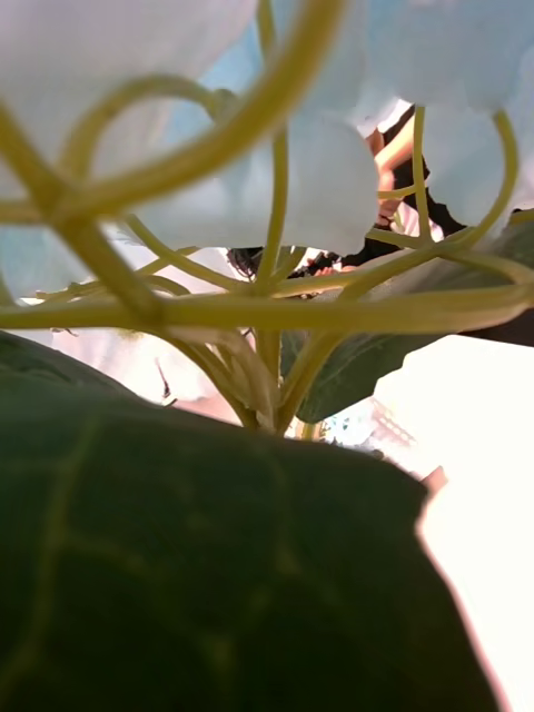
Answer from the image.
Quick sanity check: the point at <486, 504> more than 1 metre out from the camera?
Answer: no
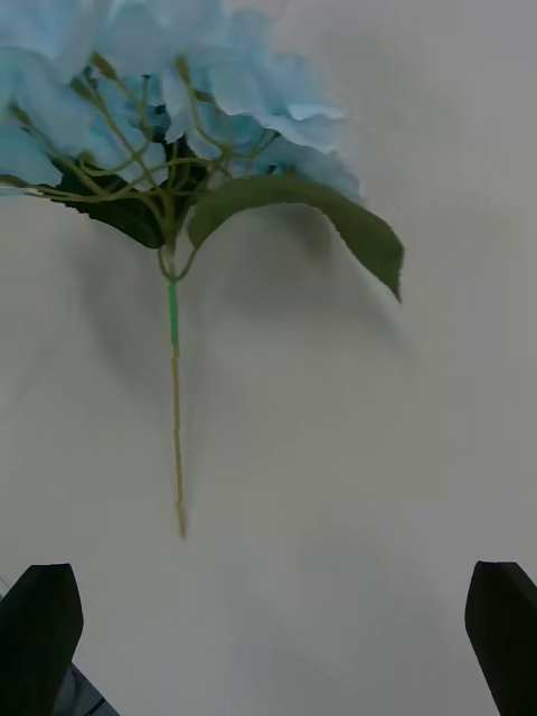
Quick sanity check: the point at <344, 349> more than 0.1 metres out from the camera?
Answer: yes
